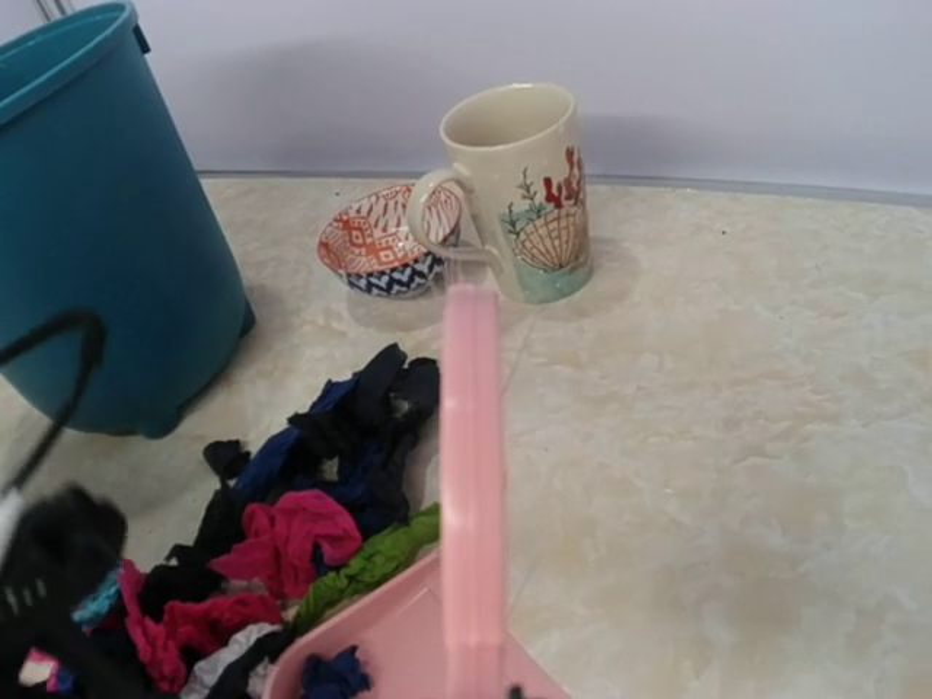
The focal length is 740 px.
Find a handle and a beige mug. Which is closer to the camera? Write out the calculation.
Handle: pixel (471, 396), depth ≈ 13.6 cm
Beige mug: pixel (535, 229), depth ≈ 49.6 cm
Comparison: 13.6 < 49.6
Answer: handle
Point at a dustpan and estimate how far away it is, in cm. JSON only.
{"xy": [431, 637], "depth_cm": 37.6}
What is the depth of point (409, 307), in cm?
58.5
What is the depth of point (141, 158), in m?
0.456
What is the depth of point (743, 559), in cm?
36.3
